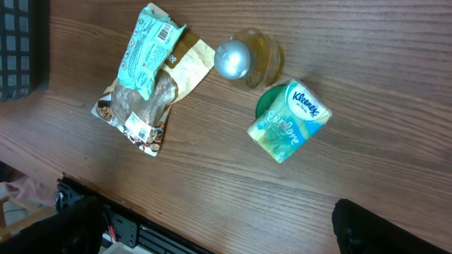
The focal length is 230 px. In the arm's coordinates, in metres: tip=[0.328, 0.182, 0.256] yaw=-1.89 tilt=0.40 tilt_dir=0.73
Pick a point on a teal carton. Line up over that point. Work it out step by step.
Teal carton: pixel (297, 115)
Going straight down, the gripper lands at: (275, 127)
Error right in the image ≈ 0.021 m
Error up in the image ≈ 0.015 m
Image right, in the arm's axes = (cos(yaw), sin(yaw)) = (cos(-1.89), sin(-1.89)) = (-0.314, -0.949)
Image up, in the arm's axes = (-sin(yaw), cos(yaw)) = (0.949, -0.314)
Move = error right × image right + error up × image up = 0.021 × (-0.314, -0.949) + 0.015 × (0.949, -0.314) = (0.008, -0.025) m
Target = tip + move = (0.328, 0.182) + (0.008, -0.025) = (0.336, 0.157) m
Distance to move = √(0.008² + (-0.025)²) = 0.026 m
Lined up before moving (within 0.02 m)? 0.026 ≥ 0.02, so no
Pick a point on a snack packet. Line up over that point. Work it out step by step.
Snack packet: pixel (137, 115)
Going straight down, the gripper lands at: (275, 127)
Error right in the image ≈ -0.244 m
Error up in the image ≈ -0.018 m (as if seen from straight overhead; perspective puts the point's pixel above the landing spot)
Image right, in the arm's axes = (cos(yaw), sin(yaw)) = (cos(-1.89), sin(-1.89)) = (-0.314, -0.949)
Image up, in the arm's axes = (-sin(yaw), cos(yaw)) = (0.949, -0.314)
Move = error right × image right + error up × image up = -0.244 × (-0.314, -0.949) + (-0.018) × (0.949, -0.314) = (0.060, 0.237) m
Target = tip + move = (0.328, 0.182) + (0.060, 0.237) = (0.388, 0.419) m
Distance to move = √(0.060² + 0.237²) = 0.244 m
Lined up before moving (within 0.02 m)? 0.244 ≥ 0.02, so no
